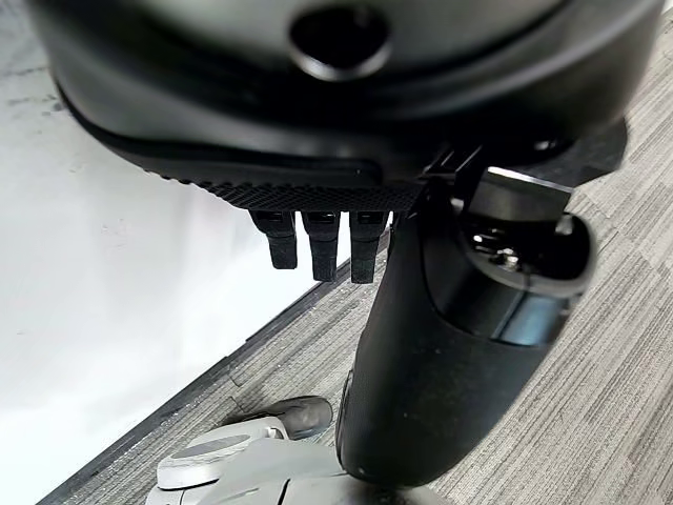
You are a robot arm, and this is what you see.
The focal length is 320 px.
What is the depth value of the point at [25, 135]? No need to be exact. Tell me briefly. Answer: 0.16 meters, roughly.
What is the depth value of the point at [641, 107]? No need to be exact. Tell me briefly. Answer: 0.94 meters, roughly.
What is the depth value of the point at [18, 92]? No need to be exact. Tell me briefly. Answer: 0.15 meters, roughly.
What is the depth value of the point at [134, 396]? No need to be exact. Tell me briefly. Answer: 0.43 meters, roughly.
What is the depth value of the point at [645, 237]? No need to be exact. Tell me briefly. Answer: 0.80 meters, roughly.
